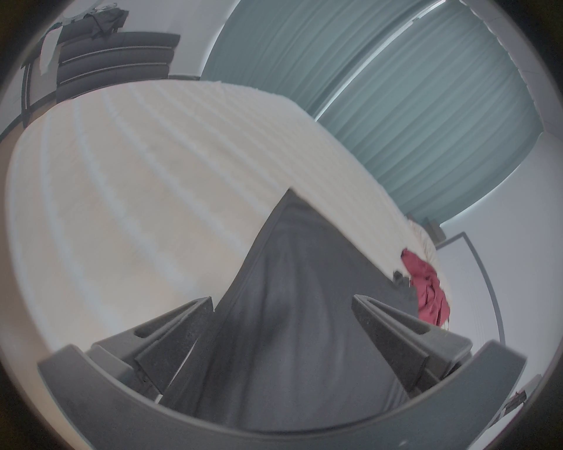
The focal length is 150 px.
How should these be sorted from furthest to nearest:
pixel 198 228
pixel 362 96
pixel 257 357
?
pixel 362 96, pixel 198 228, pixel 257 357

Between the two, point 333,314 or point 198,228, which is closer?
point 198,228

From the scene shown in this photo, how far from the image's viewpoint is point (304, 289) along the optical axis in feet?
0.654

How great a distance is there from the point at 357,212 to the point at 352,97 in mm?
1282

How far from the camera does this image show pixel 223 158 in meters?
0.252

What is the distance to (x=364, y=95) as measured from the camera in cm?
97.2

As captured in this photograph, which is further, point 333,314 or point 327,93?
point 327,93

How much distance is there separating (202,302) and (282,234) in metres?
0.158

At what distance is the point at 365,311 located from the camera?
73 mm

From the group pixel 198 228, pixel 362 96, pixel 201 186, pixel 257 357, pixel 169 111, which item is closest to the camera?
pixel 257 357

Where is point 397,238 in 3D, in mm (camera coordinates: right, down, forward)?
(562, 68, 625)

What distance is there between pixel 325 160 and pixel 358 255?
16.26 inches

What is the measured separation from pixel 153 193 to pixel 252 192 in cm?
14.7

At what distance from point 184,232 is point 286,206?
0.169 m

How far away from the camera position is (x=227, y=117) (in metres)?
0.344

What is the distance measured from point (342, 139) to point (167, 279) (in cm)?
162.9

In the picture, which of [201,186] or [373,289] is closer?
[201,186]

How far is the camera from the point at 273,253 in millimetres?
204

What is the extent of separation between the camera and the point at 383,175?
1.321m

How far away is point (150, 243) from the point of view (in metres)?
0.128

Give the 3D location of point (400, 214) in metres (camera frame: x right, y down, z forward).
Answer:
(0.969, -0.085, 1.041)

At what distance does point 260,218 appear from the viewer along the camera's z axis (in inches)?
9.03

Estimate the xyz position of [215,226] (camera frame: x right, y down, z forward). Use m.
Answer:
(-0.081, 0.002, 0.181)
